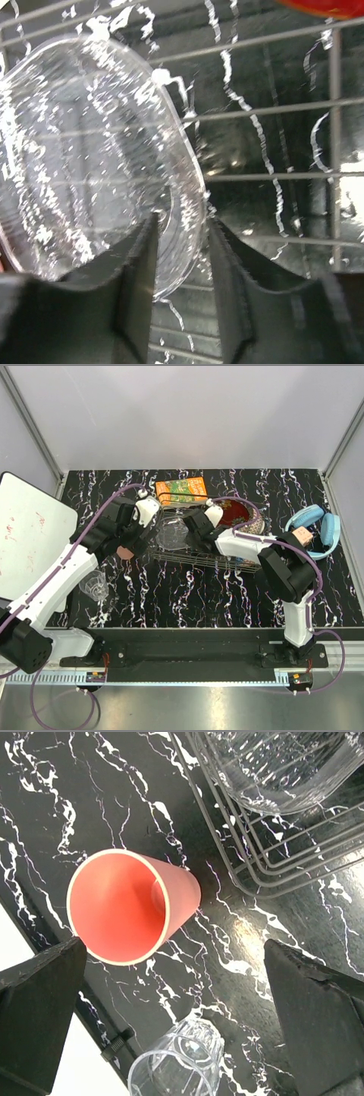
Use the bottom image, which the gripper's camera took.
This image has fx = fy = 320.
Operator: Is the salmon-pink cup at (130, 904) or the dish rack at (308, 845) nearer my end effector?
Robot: The salmon-pink cup
